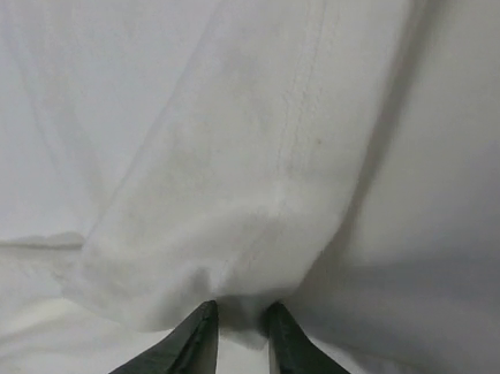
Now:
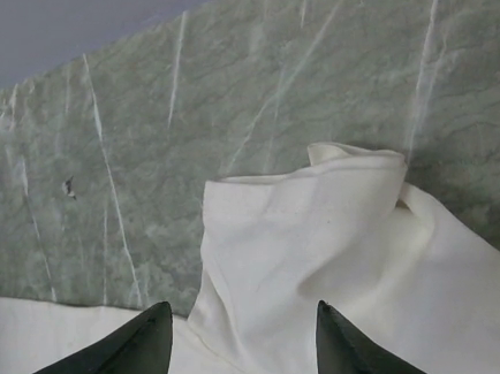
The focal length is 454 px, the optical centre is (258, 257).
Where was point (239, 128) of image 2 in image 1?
out of view
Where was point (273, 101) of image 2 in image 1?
out of view
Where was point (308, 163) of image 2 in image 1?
out of view
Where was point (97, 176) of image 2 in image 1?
out of view
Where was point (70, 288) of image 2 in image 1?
out of view
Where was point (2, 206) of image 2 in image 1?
out of view
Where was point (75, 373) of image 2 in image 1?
on the gripper
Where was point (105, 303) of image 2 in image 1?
out of view
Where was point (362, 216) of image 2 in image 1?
out of view
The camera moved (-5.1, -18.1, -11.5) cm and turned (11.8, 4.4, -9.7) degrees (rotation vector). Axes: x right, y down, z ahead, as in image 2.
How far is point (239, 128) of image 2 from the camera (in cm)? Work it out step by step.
Match in image 1: out of view, so can't triangulate
Depth by eye: about 25.3 cm
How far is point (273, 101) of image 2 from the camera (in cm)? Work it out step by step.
Match in image 1: out of view, so can't triangulate
Depth by eye: about 23.9 cm
